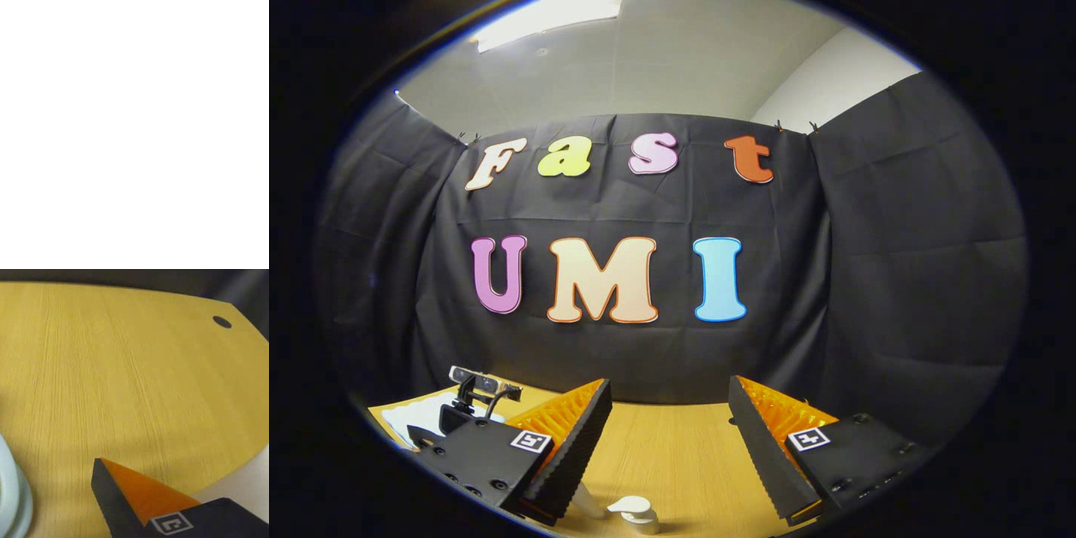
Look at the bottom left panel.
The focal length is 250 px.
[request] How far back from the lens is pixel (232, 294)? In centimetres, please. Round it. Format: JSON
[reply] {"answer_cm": 66}
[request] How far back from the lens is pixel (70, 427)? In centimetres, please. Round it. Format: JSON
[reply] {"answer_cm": 28}
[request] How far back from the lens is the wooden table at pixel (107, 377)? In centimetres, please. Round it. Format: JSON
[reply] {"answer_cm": 35}
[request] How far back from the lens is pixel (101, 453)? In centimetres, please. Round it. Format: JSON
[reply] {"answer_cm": 27}
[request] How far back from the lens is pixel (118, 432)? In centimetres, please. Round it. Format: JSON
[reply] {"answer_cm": 30}
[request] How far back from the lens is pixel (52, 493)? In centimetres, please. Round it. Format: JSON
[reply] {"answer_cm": 23}
